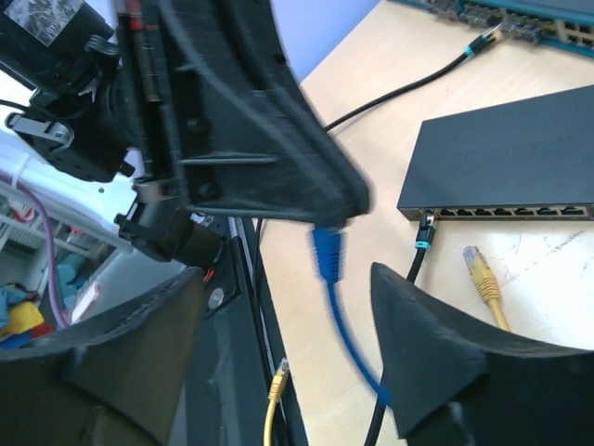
**Question:** If the photo were mistakenly rotated 180 degrees and then flipped top-to-bottom, which side of centre would the small black box at pixel x=514, y=160 be on, left or right?
**Answer:** left

**Question:** During a right-to-left gripper sweep in the camera's view, is the yellow plug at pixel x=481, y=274 reached before or after the gripper's present spot?
**Answer:** before

